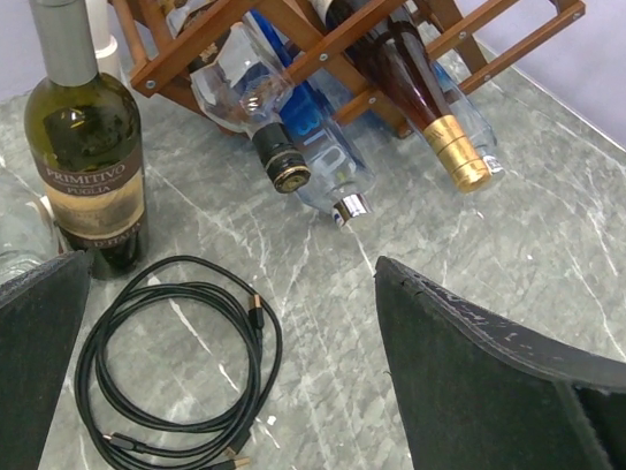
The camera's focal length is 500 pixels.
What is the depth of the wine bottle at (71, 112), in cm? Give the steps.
True size: about 6.9 cm
Edges: (26, 128), (130, 93)
Apparent size = sqrt((130 - 26)^2 + (128 - 93)^2) = 110 px
Distance = focal length * true size / apparent size = 500 * 6.9 / 110 = 31.4 cm
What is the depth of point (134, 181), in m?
0.354
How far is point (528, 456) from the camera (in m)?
0.068
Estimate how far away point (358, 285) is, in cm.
49.1
